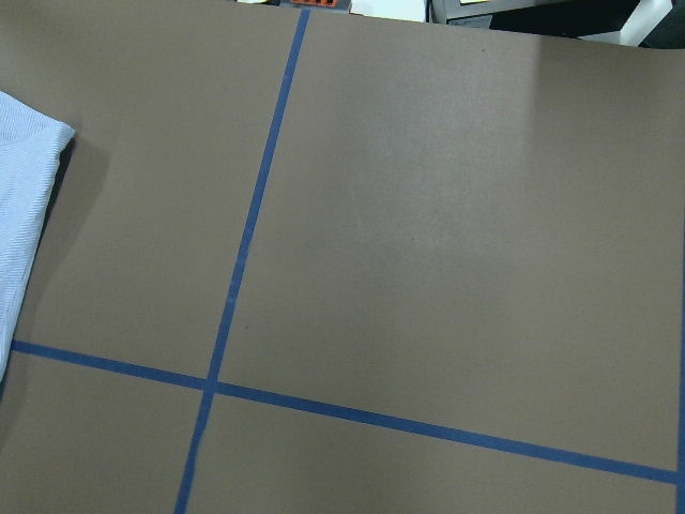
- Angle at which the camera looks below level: 75°
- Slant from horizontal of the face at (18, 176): 24°
